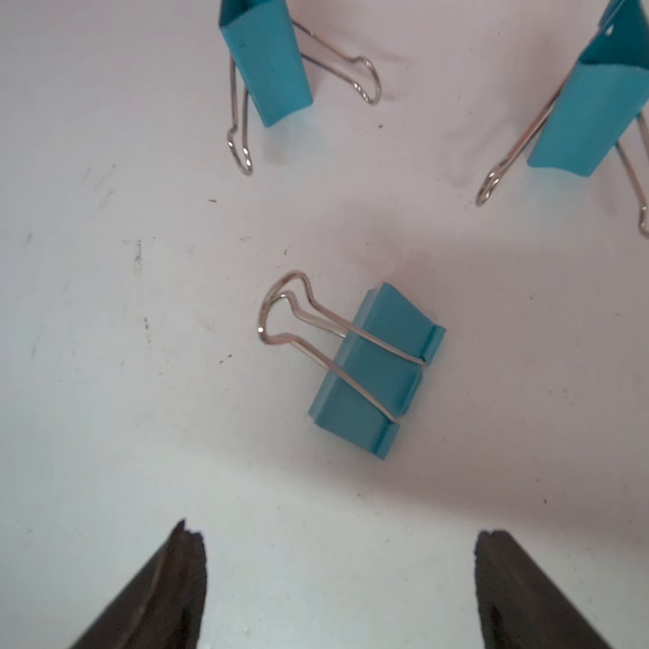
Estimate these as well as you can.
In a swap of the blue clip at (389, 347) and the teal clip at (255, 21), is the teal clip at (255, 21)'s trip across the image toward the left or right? right
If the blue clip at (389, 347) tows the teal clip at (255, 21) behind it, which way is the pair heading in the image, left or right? right
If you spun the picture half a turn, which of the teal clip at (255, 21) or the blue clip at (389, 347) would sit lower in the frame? the teal clip
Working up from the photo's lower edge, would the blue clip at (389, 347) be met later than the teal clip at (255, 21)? no
